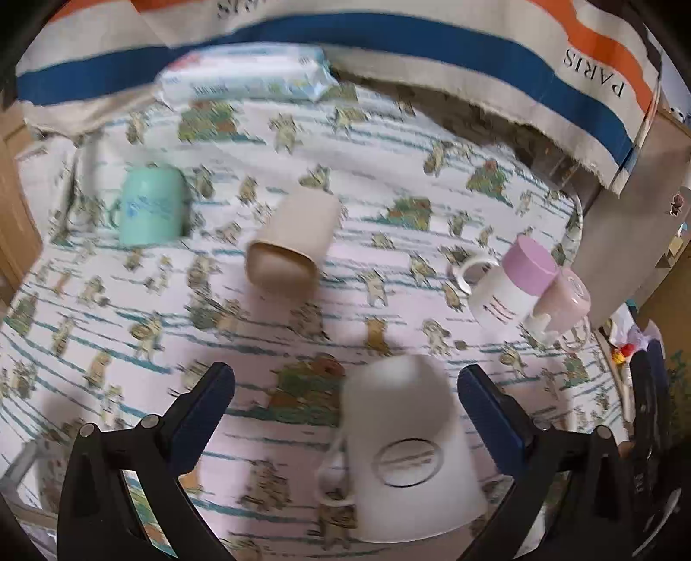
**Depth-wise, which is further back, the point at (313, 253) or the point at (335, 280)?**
point at (335, 280)

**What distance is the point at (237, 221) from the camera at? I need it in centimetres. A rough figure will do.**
31

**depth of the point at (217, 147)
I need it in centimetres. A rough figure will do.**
26

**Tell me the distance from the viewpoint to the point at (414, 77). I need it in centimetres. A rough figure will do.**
26

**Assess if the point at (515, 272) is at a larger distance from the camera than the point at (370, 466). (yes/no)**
yes

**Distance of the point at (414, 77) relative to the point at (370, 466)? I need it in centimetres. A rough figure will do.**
41

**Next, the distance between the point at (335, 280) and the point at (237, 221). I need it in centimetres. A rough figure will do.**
15

